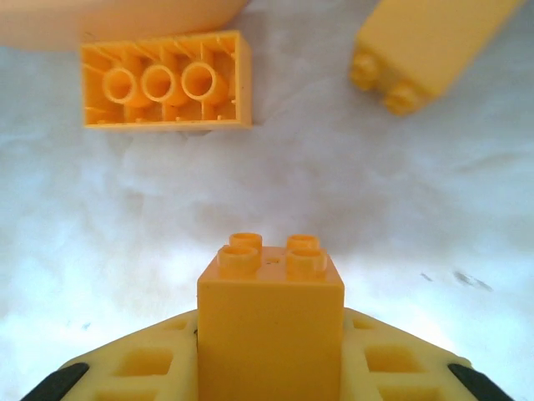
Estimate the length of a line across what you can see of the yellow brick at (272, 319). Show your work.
True span ~ 3.0 cm
Opposite edges: (198, 319), (342, 319)
Span in pixels = 342 - 198 = 144 px
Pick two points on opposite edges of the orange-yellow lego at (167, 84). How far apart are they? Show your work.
True span ~ 3.2 cm
Opposite edges: (164, 38), (170, 129)
Span in pixels = sqrt((170 - 164)**2 + (129 - 38)**2) = 91 px
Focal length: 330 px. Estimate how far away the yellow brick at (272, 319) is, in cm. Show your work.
Distance from the camera = focal length * true span / span in pixels = 330 * 3.0 / 144 = 6.9 cm
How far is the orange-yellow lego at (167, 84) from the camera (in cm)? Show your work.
Distance from the camera = focal length * true span / span in pixels = 330 * 3.2 / 91 = 11.6 cm
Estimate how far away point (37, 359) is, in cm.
17.2
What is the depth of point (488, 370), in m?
0.13
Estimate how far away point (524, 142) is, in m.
0.12
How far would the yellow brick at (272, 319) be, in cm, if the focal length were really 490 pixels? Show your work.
Distance from the camera = focal length * true span / span in pixels = 490 * 3.0 / 144 = 10.2 cm
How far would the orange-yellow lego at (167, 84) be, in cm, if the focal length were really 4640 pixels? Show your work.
Distance from the camera = focal length * true span / span in pixels = 4640 * 3.2 / 91 = 163.2 cm
